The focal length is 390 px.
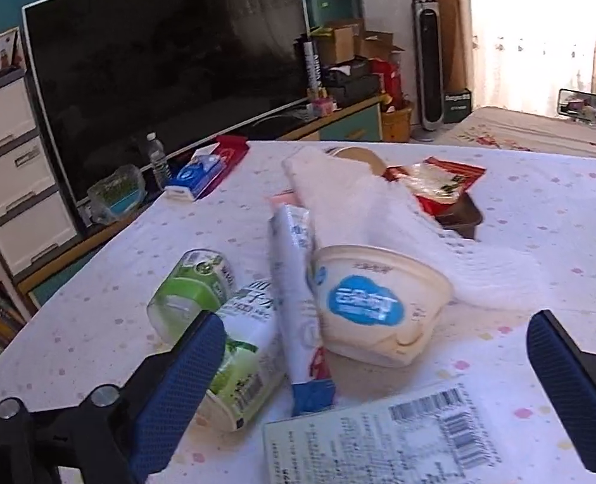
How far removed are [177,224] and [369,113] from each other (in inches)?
73.73

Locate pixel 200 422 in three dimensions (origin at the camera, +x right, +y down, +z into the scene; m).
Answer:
(-0.070, 0.120, 0.237)

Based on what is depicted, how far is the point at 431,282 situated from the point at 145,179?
5.038ft

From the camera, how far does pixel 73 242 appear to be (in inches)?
49.73

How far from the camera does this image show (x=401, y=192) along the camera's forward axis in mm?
285

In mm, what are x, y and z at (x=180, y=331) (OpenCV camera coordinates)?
(-90, 68, 281)

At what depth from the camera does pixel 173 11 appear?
57.65 inches

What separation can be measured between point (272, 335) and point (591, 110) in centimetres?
254.3

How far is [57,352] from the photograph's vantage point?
0.315 m

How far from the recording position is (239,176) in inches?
21.70

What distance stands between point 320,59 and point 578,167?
195.2 cm

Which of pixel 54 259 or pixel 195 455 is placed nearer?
pixel 195 455

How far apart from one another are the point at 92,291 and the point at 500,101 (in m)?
2.902

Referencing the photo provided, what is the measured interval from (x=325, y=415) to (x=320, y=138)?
1837mm

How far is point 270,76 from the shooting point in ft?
6.385

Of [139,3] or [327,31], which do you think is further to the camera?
[327,31]

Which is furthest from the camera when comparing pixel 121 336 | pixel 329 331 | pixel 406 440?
pixel 121 336

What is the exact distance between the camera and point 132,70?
145.0 centimetres

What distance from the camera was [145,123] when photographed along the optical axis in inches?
62.29

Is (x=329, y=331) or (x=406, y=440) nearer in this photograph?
(x=406, y=440)

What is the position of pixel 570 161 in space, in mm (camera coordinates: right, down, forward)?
(317, -92, 369)

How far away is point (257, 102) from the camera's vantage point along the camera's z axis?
195.0cm

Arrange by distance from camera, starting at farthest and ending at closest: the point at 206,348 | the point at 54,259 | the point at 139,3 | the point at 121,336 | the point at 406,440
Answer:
the point at 139,3 > the point at 54,259 > the point at 121,336 > the point at 406,440 > the point at 206,348
